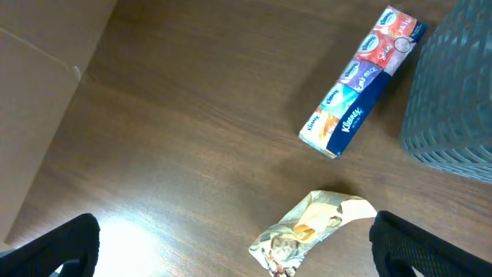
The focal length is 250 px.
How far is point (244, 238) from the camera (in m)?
0.44
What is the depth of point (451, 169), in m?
0.34
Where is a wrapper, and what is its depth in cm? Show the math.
Position in the image: (327, 208)
Edge pixels: (261, 263), (353, 196)
Apparent size = sqrt((353 - 261)^2 + (263 - 196)^2) = 114 px
Physical size: about 17.4 cm
Distance = focal length * physical size / apparent size = 250 * 17.4 / 114 = 38.2 cm
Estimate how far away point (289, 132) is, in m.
0.46
